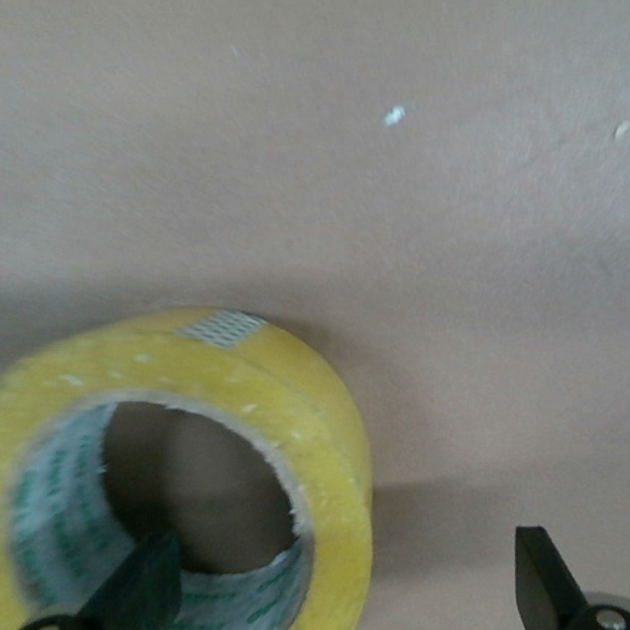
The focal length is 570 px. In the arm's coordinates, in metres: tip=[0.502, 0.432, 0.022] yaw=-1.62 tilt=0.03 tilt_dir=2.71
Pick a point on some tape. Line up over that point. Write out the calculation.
Tape: at (30, 528)
Spot straight below the gripper: (347, 539)
Gap right in the picture ≈ -0.083 m
Gap up in the picture ≈ 0.011 m
Picture right, in the arm's axes = (cos(yaw), sin(yaw)) = (cos(-1.62), sin(-1.62)) = (-0.049, -0.999)
Picture up, in the arm's axes = (-sin(yaw), cos(yaw)) = (0.999, -0.049)
Move = gap right * picture right + gap up * picture up = -0.083 * (-0.049, -0.999) + 0.011 * (0.999, -0.049) = (0.015, 0.082) m
Target = tip + move = (0.502, 0.432) + (0.015, 0.082) = (0.517, 0.514) m
Distance to move = sqrt(0.015^2 + 0.082^2) = 0.083 m
Lined up already (within 0.02 m)? 0.083 >= 0.02, so no
